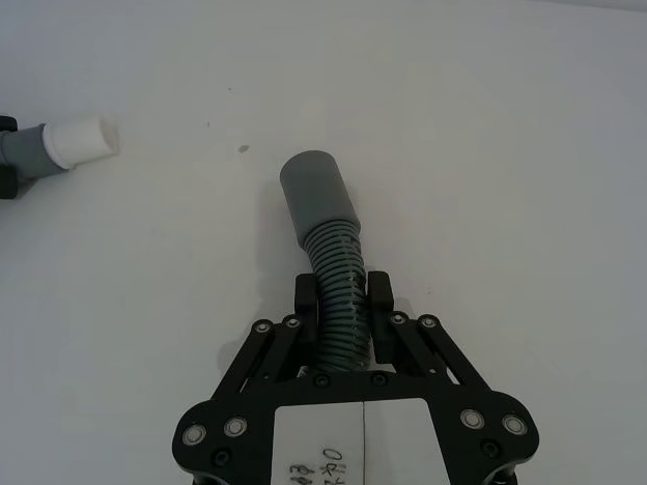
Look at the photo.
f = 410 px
the spot at (115, 241) depth (from camera)	20 centimetres
3D dist the spot at (32, 41) to the spot at (115, 241)	18 centimetres
the spot at (422, 393) distance from lens	11 centimetres
true distance the spot at (422, 393) to the spot at (357, 464)	3 centimetres
camera-to-spot at (357, 464) distance	10 centimetres
